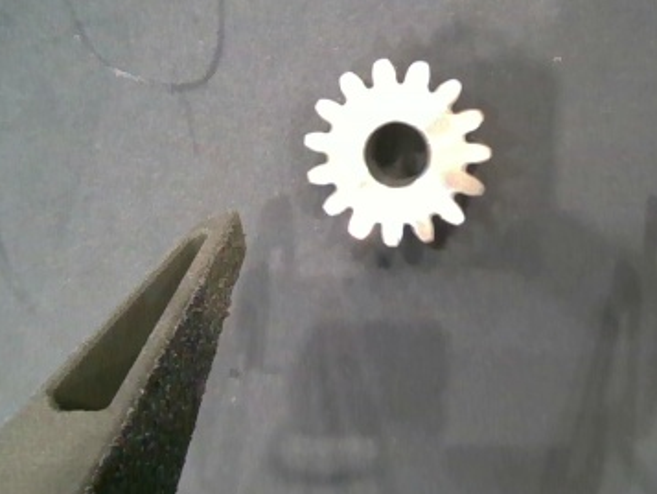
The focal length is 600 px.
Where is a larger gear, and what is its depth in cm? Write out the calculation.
Pixel: (396, 144)
Edges: (389, 61), (405, 224)
Span in the image = √((405 − 389)² + (224 − 61)²) = 164 px
Actual span ≈ 3.7 cm
Distance from the camera = focal length × actual span ÷ span in the image = 600 × 3.7 ÷ 164 = 13.5 cm
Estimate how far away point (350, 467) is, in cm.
18.5
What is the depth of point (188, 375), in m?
0.098
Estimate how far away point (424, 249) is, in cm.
16.7
